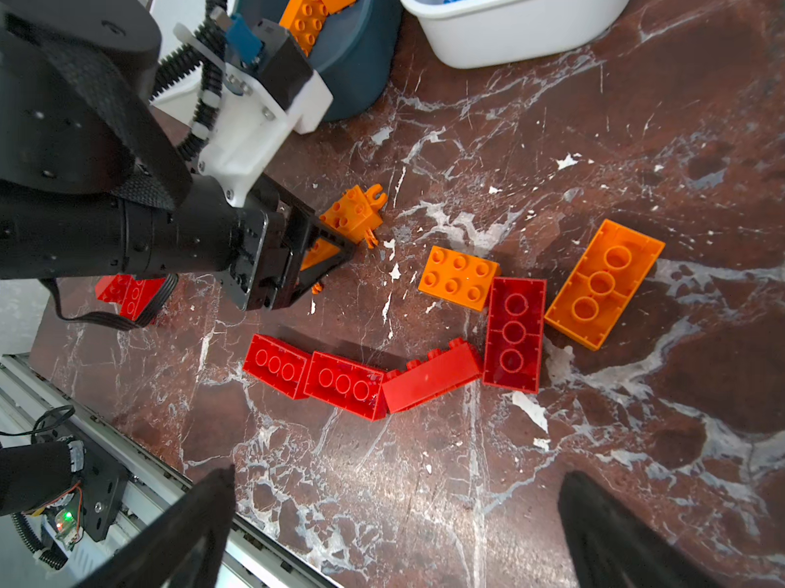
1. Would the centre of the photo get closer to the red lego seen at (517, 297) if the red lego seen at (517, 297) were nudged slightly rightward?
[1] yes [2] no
2
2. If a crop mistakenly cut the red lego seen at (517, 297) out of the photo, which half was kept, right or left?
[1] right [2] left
2
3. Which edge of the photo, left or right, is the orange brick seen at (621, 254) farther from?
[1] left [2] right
1
